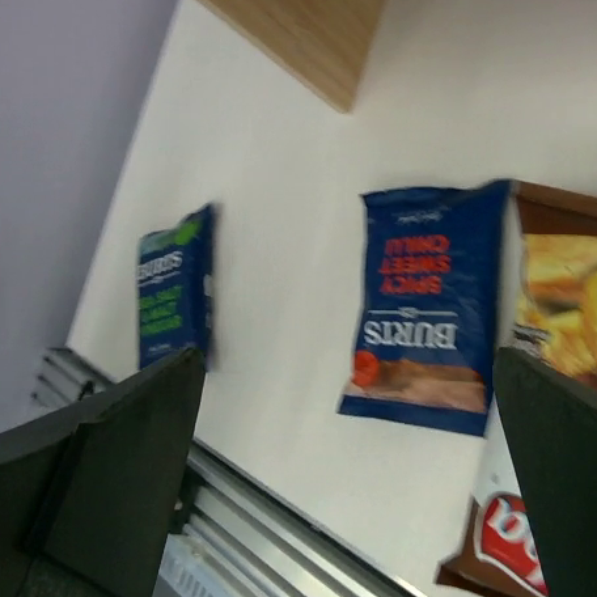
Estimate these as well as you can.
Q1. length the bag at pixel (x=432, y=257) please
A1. 19.4 cm

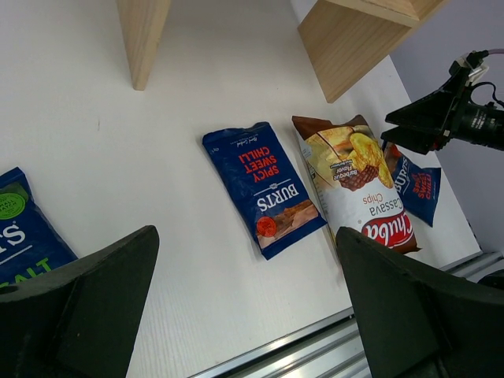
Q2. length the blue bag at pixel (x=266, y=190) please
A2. 19.6 cm

